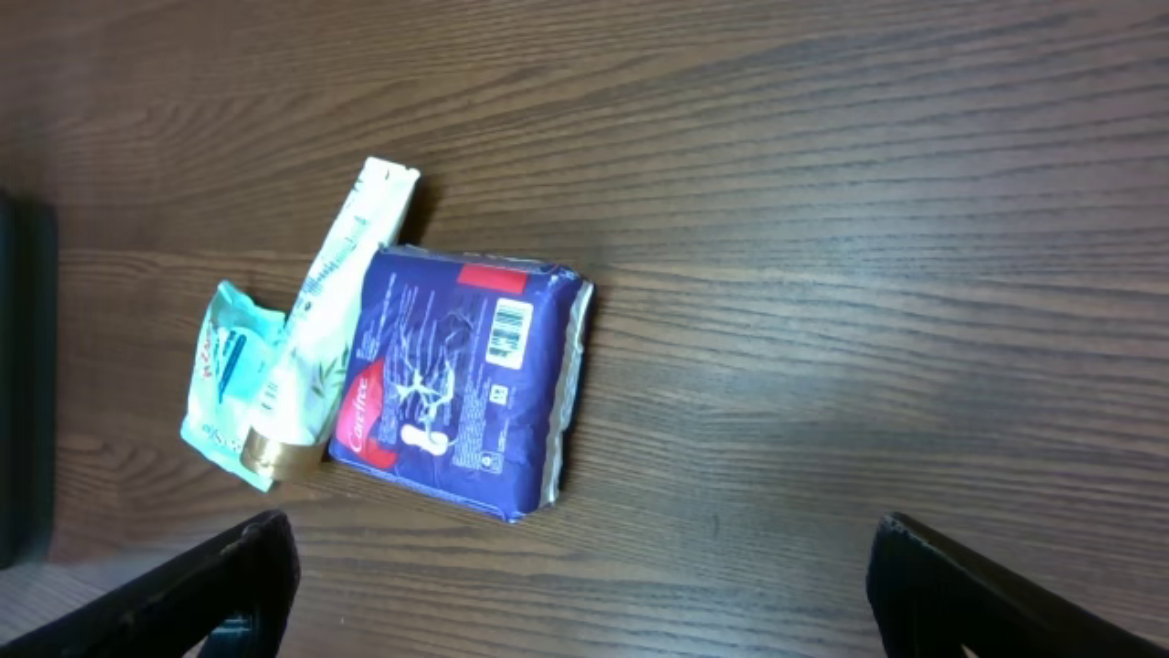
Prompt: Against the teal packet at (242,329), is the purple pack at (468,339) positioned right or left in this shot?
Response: Right.

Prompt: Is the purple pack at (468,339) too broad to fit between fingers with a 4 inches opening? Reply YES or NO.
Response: YES.

